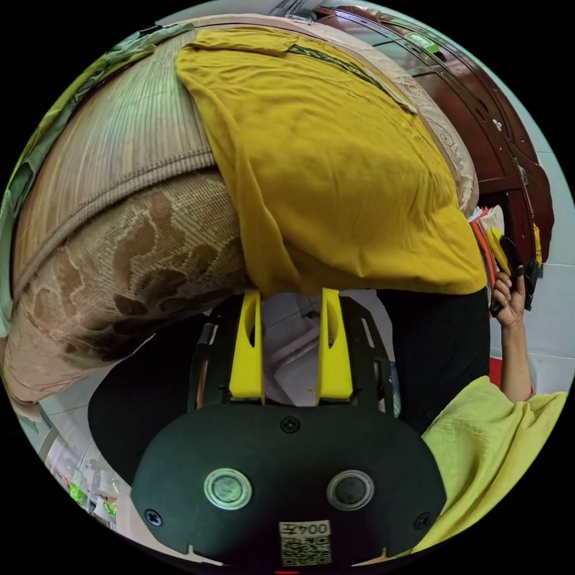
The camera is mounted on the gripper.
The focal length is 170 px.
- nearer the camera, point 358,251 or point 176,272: Point 176,272
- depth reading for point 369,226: 14.3 centimetres
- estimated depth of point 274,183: 8.5 centimetres
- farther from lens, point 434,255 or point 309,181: Point 434,255
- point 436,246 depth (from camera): 19.0 centimetres
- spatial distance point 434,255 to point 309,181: 22.6 centimetres
